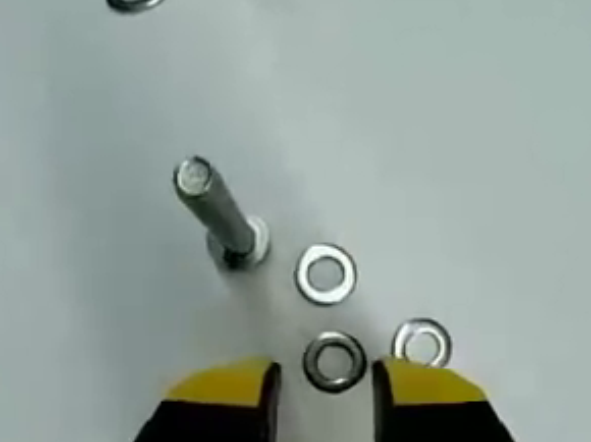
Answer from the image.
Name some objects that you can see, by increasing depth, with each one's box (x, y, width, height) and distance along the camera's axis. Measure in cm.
silver metal bolt: [173, 157, 96, 112]; 10.9 cm
metal washer: [302, 330, 65, 63]; 12.5 cm
metal washer: [391, 318, 61, 49]; 12.5 cm
metal washer: [296, 244, 61, 62]; 13.5 cm

